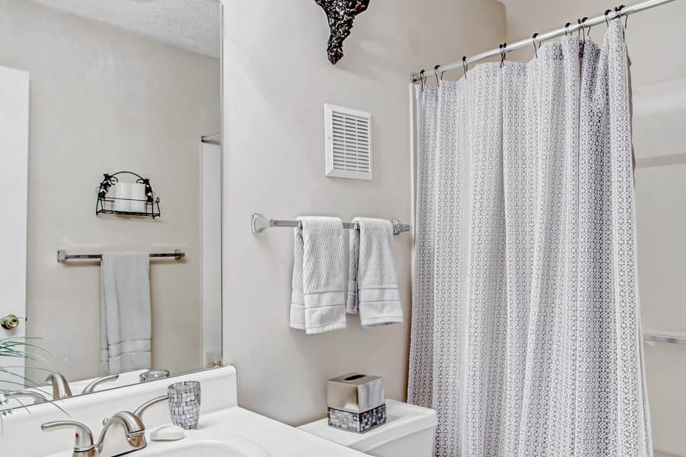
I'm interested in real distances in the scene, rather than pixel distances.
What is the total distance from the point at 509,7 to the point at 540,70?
44.0 inches

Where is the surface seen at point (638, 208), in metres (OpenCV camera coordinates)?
(1.14, -0.07, 1.97)

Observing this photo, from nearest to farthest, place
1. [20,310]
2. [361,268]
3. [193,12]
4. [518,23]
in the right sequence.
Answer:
[20,310]
[193,12]
[361,268]
[518,23]

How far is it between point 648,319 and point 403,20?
4.82 ft

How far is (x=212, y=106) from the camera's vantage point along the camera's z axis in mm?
1363

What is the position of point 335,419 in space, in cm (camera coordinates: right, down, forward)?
(-2, 56, 146)

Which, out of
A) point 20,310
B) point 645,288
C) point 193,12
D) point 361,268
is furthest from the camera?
point 645,288

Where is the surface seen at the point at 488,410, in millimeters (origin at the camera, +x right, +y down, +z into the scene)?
(491, 619, 1690)

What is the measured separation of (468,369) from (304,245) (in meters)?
0.70

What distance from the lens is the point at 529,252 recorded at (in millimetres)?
1617

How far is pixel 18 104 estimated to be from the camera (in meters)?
1.06

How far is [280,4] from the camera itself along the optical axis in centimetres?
155

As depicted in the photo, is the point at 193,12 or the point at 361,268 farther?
the point at 361,268

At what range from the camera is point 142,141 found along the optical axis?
1.24 metres

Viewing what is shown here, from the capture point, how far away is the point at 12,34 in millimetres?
1061

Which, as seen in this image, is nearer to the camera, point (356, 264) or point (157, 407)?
point (157, 407)

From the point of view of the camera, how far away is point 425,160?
192cm

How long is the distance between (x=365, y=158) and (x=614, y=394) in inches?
41.0

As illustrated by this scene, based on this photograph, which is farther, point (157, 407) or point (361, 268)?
point (361, 268)

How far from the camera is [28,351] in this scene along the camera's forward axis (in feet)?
3.39

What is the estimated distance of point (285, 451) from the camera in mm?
1035

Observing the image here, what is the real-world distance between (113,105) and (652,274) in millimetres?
1918

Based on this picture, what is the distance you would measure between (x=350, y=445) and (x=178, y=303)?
59 cm
